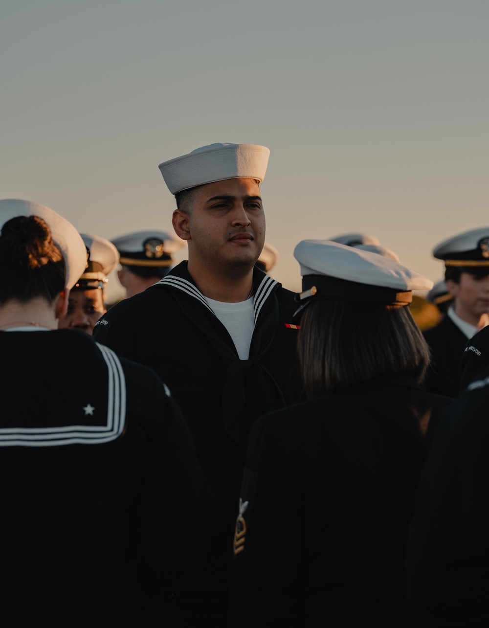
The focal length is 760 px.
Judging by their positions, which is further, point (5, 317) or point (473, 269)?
point (473, 269)

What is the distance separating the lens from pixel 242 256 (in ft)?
11.3

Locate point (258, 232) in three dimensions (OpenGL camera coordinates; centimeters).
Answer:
(7, 38, -354)

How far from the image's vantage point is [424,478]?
164cm

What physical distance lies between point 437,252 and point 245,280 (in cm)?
275

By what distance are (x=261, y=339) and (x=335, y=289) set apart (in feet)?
3.91

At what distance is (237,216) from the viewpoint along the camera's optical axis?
348cm

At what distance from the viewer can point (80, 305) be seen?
5.04 meters

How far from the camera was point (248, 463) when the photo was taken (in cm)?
214

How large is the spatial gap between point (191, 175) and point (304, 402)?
5.65 ft

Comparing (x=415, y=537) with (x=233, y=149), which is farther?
(x=233, y=149)

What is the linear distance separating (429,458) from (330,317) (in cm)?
66

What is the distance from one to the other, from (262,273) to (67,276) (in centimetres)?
165

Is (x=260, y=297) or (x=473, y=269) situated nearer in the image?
(x=260, y=297)

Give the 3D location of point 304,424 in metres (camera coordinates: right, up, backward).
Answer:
(0.17, -0.30, -2.07)

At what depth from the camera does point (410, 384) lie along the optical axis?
2.19 metres

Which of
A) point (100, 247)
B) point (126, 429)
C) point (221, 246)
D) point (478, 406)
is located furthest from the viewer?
point (100, 247)

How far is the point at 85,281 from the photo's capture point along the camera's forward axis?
5.06 metres

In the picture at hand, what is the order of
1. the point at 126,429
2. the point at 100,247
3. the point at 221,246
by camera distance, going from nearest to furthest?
the point at 126,429 → the point at 221,246 → the point at 100,247

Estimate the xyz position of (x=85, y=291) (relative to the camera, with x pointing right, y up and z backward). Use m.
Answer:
(-1.07, 0.15, -5.07)

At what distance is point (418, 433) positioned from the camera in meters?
2.07

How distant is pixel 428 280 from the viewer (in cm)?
238

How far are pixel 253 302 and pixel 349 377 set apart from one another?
60.7 inches
